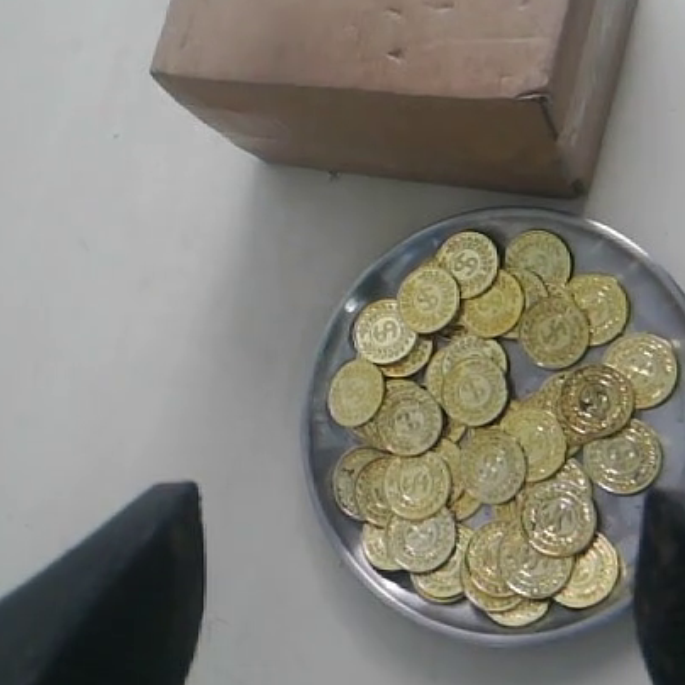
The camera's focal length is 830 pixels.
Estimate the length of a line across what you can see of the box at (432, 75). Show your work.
Actual size: about 21.5 cm
Endpoints: (153, 75), (616, 75)
Size in pixels = 616 - 153 = 463 px
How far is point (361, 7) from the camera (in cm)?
35.2
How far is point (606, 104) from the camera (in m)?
0.400
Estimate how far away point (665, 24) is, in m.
0.414
